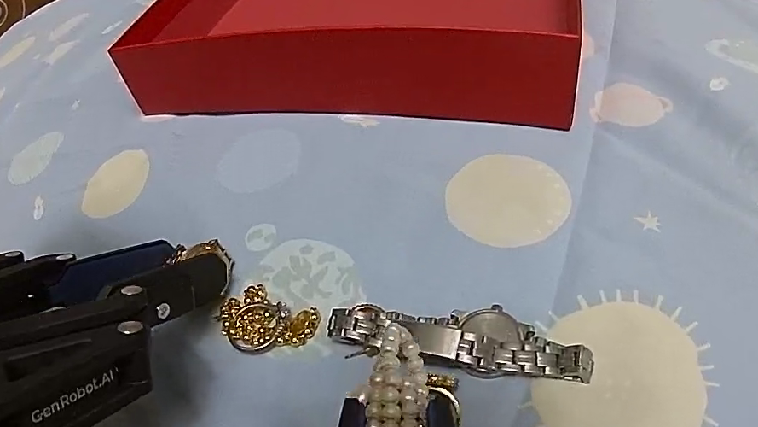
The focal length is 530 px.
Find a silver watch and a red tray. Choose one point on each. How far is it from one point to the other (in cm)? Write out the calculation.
Silver watch: pixel (486, 343), depth ≈ 16.6 cm
Red tray: pixel (415, 35), depth ≈ 19.7 cm
Gap across the image ≈ 12.1 cm
Depth gap = 19.7 − 16.6 = 3.1 cm
Straight-line distance = √(gap across the image² + depth gap²) = √(12.1² + 3.1²) = 12.5 cm
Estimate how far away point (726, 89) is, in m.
0.22
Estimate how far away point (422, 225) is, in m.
0.20
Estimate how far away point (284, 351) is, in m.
0.18
